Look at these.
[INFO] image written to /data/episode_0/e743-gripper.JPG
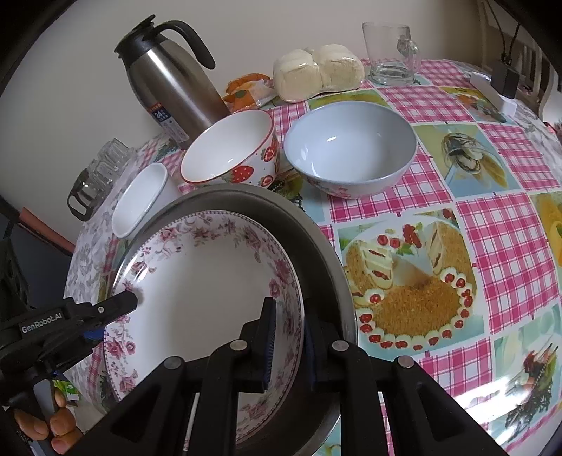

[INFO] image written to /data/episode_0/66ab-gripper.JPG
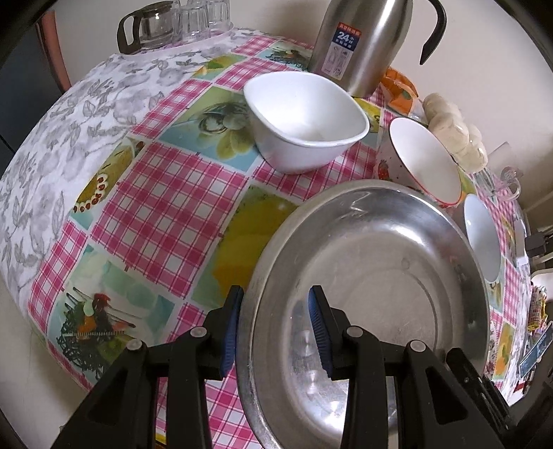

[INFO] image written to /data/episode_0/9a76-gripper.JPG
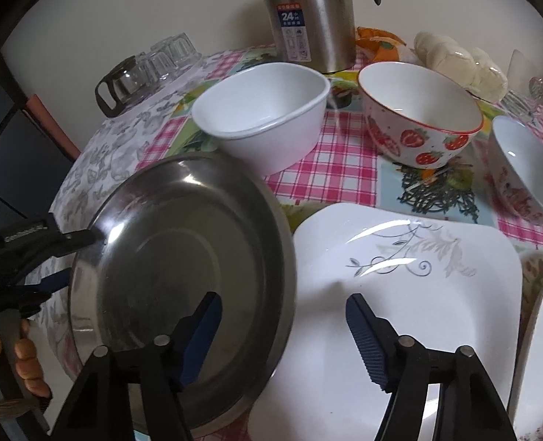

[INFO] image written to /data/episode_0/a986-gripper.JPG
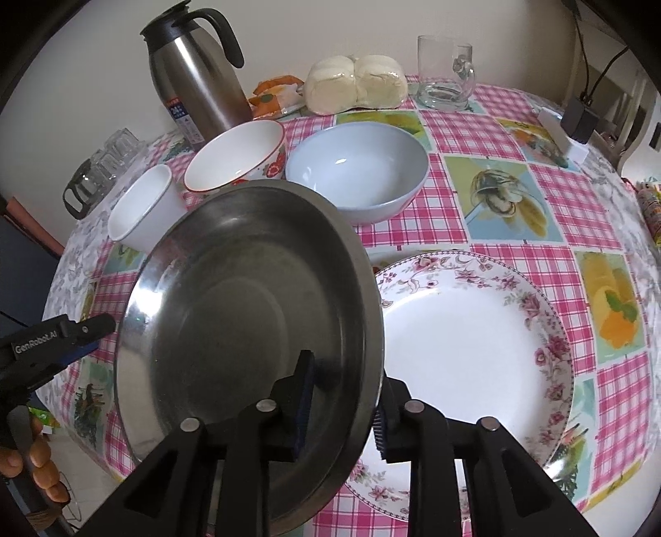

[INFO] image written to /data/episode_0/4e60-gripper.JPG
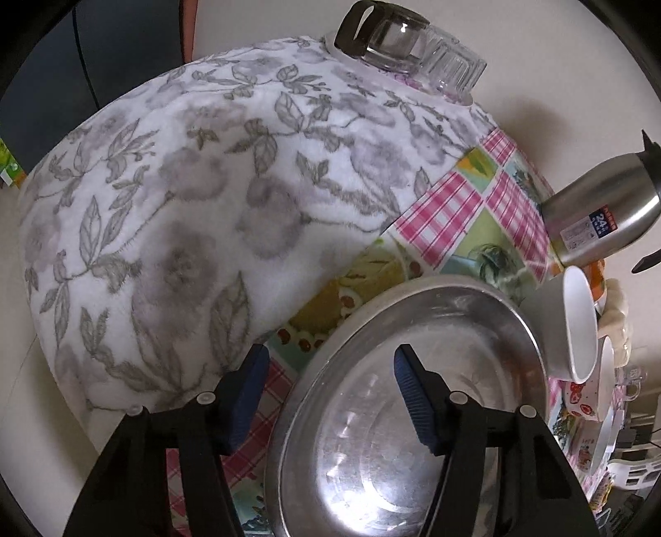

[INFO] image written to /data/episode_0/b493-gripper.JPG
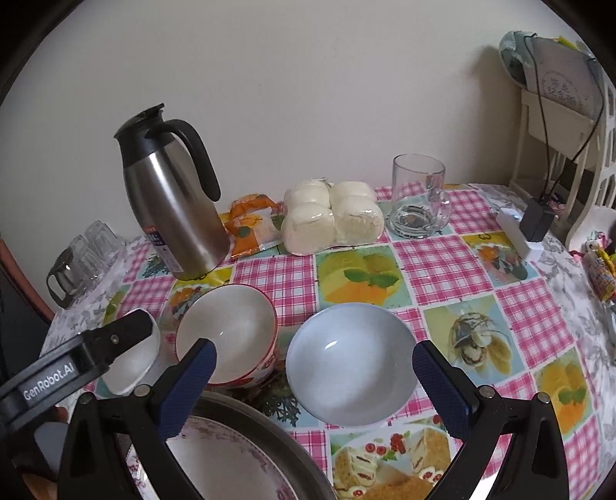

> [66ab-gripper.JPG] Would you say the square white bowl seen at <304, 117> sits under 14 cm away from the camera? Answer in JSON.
{"estimate": false}
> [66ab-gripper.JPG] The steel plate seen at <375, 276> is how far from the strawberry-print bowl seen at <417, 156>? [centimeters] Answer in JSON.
{"estimate_cm": 18.1}
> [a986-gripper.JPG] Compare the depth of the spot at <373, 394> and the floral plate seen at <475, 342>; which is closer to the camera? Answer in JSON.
{"estimate": "spot at <373, 394>"}
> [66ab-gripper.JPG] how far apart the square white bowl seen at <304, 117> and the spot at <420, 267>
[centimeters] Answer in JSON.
{"estimate_cm": 20.3}
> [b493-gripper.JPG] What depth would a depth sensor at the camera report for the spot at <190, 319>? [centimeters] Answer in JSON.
{"estimate_cm": 23.1}
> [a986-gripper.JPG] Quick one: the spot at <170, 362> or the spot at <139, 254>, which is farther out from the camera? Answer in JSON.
{"estimate": "spot at <139, 254>"}
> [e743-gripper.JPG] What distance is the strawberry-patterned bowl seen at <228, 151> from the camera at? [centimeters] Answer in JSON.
{"estimate_cm": 24.8}
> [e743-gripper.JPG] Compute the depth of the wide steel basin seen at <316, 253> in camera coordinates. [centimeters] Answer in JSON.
{"estimate_cm": 11.5}
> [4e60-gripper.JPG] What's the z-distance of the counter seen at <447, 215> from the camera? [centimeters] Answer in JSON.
{"estimate_cm": 20.1}
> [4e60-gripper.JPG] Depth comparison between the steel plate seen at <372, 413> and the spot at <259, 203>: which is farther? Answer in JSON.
{"estimate": "spot at <259, 203>"}
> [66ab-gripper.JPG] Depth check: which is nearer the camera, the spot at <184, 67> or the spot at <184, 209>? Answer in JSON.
{"estimate": "spot at <184, 209>"}
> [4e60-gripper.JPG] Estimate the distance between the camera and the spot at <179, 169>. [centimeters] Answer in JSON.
{"estimate_cm": 15.2}
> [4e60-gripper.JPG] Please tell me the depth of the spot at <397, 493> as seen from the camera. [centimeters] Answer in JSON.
{"estimate_cm": 12.6}
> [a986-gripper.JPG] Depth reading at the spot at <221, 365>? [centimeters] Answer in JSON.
{"estimate_cm": 16.0}
